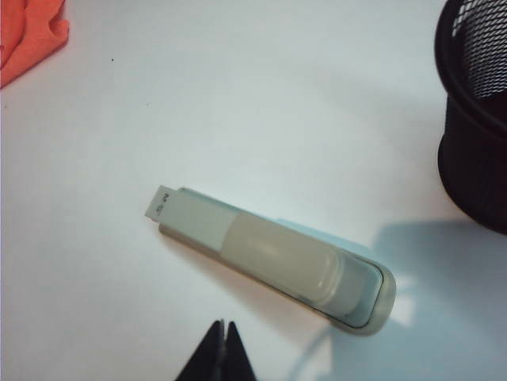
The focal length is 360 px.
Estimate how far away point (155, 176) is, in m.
0.296
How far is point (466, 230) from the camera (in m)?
0.189
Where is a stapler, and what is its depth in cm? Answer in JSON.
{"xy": [270, 258], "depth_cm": 16.7}
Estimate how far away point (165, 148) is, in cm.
30.3
